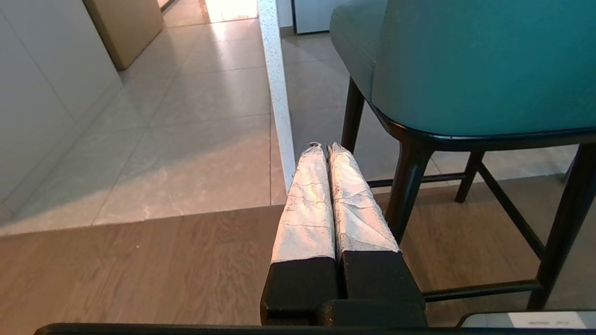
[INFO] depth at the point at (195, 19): 110.8 inches
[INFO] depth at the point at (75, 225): 39.6 inches
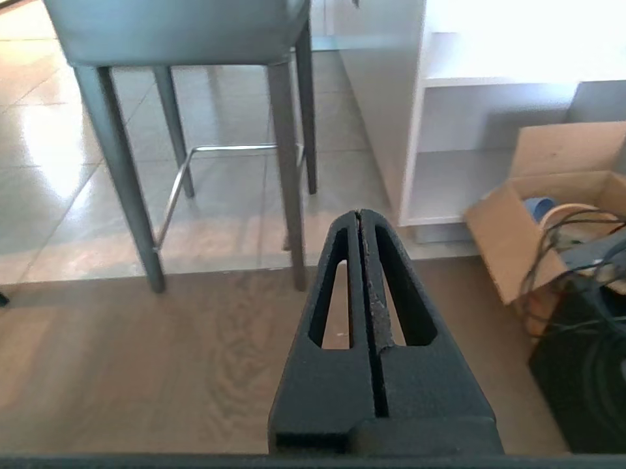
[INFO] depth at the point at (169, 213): 41.1 inches
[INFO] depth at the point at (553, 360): 28.6 inches
